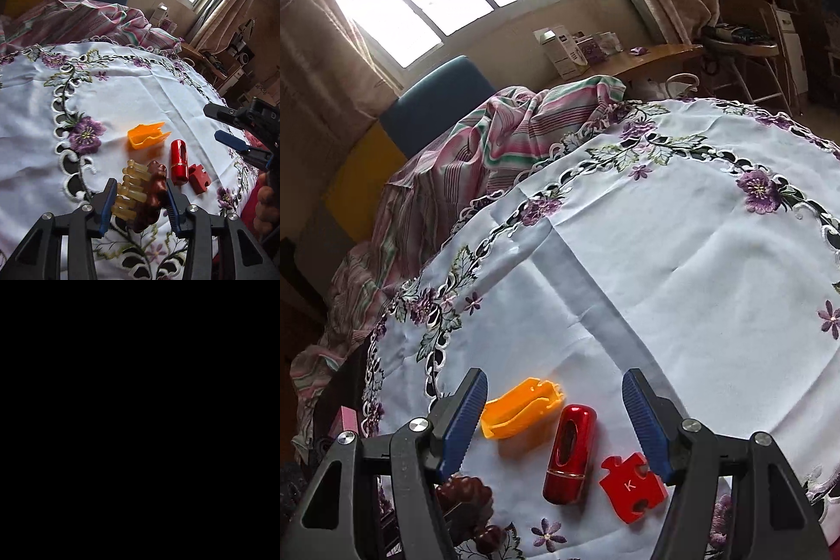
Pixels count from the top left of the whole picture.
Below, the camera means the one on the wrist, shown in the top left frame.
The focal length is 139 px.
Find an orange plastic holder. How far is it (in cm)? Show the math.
Pixel: (148, 135)
Opposite edges: (146, 124), (151, 146)
Apparent span = √((151 − 146)² + (146 − 124)²) = 23 px
Actual span ≈ 3.1 cm
Distance = focal length × actual span ÷ apparent span = 139 × 3.1 ÷ 23 = 18.7 cm
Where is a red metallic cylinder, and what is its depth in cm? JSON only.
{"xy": [179, 162], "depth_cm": 18.8}
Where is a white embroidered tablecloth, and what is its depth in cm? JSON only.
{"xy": [131, 95], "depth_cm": 24.9}
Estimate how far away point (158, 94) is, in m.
0.288
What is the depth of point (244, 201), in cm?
24.3
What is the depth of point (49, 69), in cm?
19.7
